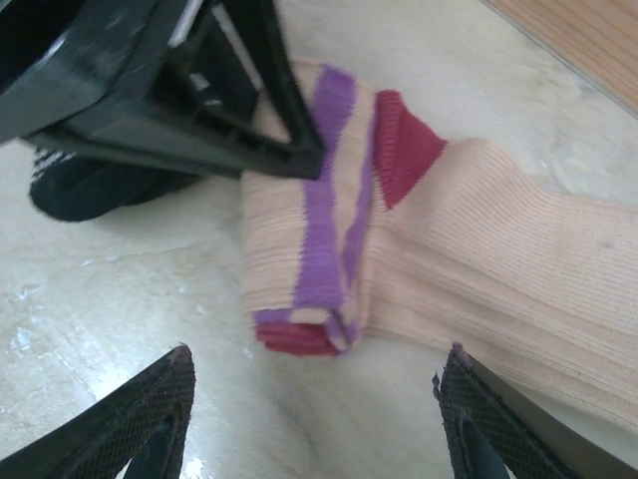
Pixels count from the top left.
- The roll located at <309, 248> and the spot at pixel <541, 289>: distance? Answer in a sentence.
- The roll located at <309, 248> and the spot at pixel <541, 289> are 9 cm apart.
- How far back from the lens is the roll located at <309, 248>? Answer in a sentence.
- The camera's distance to the roll located at <309, 248> comes out to 11 cm.
- How far away does the spot at pixel <82, 227> sit from the point where this was shot? Answer in a sentence.
- Along the camera's viewing axis, the spot at pixel <82, 227> is 16 cm out.
- Please report the distance between the lens and the spot at pixel <278, 453>. Answer in a sentence.
- The range from the camera to the spot at pixel <278, 453> is 14 cm.
- please estimate depth for the spot at pixel <541, 289>
Answer in a sentence.
- The image puts the spot at pixel <541, 289> at a depth of 14 cm.
- How far from the camera would you say the spot at pixel <117, 401> is? Answer in a sentence.
- In this image, the depth of the spot at pixel <117, 401> is roughly 7 cm.
- nearer the camera? the spot at pixel <372, 113> or the spot at pixel <127, 83>
Answer in a sentence.
- Of the spot at pixel <372, 113> and the spot at pixel <127, 83>, the one in front from the camera's view is the spot at pixel <127, 83>.
- The spot at pixel <117, 401> from the spot at pixel <372, 113>, distance? Answer in a sentence.
- The straight-line distance between the spot at pixel <117, 401> and the spot at pixel <372, 113> is 12 cm.
